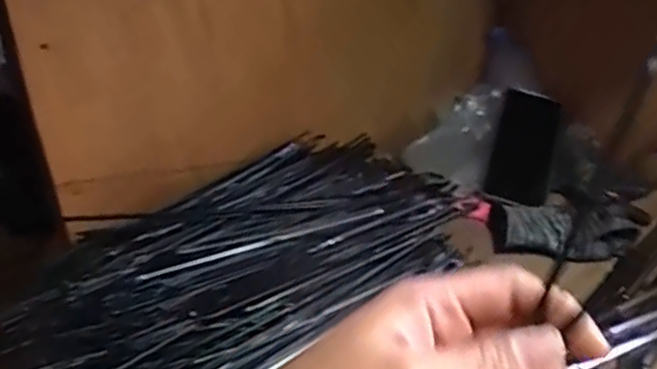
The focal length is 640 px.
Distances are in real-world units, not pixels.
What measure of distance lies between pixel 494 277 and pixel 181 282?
0.32 meters

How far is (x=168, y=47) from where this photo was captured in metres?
0.60

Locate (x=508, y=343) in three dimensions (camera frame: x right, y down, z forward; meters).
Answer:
(0.062, 0.054, 0.219)

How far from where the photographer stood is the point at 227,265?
516mm

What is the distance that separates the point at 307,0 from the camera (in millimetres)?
711

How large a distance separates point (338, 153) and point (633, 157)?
0.35 m

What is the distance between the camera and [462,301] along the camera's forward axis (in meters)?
0.24

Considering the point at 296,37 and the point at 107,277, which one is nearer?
the point at 107,277

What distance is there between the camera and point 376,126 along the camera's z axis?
39.12 inches

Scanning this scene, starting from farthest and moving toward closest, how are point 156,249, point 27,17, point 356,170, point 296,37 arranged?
point 296,37
point 356,170
point 156,249
point 27,17

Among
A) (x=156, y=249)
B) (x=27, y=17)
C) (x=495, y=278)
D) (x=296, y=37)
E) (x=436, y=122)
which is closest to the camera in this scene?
(x=495, y=278)

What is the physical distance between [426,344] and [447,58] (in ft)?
2.54

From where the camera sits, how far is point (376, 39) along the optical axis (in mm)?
861

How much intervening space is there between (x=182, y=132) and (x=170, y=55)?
0.415 ft

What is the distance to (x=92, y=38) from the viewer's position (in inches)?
20.75

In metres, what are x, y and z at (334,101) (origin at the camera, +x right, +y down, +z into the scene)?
(0.008, -0.116, 0.894)

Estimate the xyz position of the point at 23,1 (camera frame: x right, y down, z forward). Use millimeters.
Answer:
(-221, -132, 460)

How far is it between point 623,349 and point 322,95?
504 mm

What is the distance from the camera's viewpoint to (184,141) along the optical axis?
29.17 inches

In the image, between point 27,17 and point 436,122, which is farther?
point 436,122

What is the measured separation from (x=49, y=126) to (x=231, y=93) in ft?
0.71

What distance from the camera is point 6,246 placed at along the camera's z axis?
3.159 feet

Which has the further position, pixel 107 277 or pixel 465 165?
pixel 465 165
